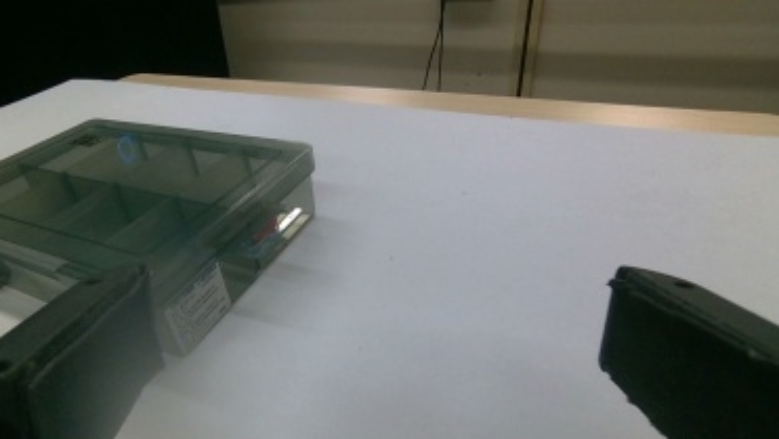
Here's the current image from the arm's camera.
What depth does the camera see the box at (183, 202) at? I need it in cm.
22.8cm, roughly.
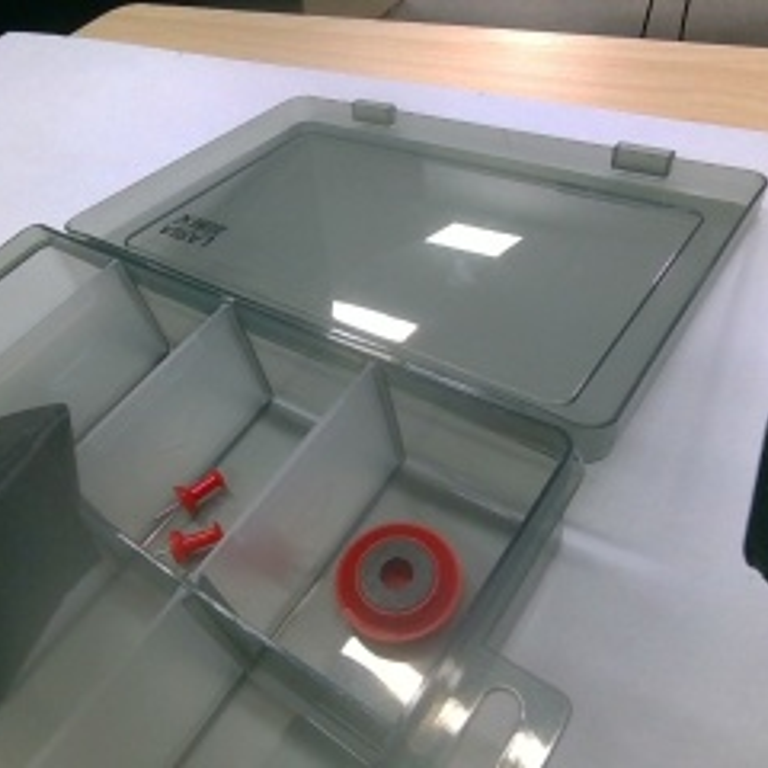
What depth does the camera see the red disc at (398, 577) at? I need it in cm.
16.2cm, roughly.
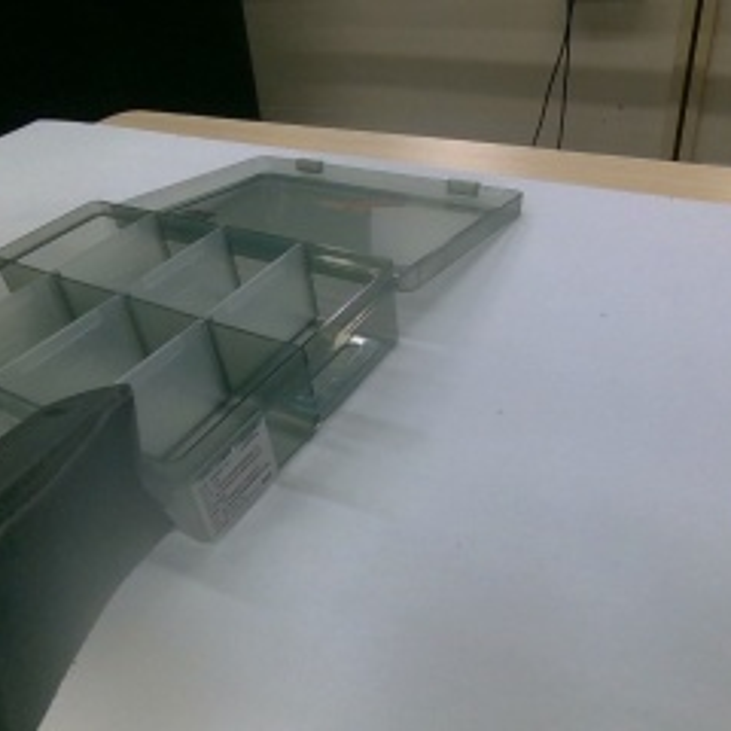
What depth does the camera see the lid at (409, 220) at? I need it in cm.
38.1cm, roughly.
